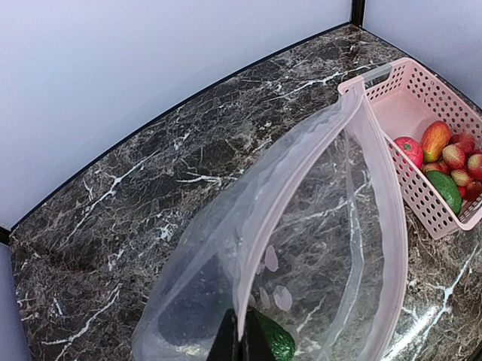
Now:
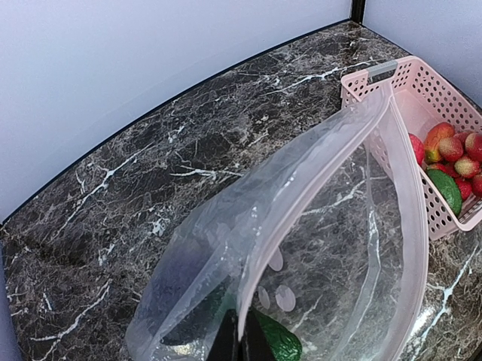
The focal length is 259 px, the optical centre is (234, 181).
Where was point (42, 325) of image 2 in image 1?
[53, 329]
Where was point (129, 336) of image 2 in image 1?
[136, 338]
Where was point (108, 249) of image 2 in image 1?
[117, 254]
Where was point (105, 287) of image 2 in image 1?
[115, 291]
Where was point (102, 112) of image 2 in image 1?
[108, 120]
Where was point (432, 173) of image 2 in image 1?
[431, 175]
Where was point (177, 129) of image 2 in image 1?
[182, 136]
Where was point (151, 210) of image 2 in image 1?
[158, 216]
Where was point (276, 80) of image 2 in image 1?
[278, 86]
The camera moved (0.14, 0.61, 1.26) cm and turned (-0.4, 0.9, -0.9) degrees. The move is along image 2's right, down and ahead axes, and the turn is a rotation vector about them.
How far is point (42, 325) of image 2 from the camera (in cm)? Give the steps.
Match in image 1: (53, 329)
Lens distortion: too large to triangulate
Depth ≈ 32.5 cm
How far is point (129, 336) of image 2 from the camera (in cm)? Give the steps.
Match in image 1: (136, 338)
Lens distortion: too large to triangulate
Depth ≈ 30.7 cm
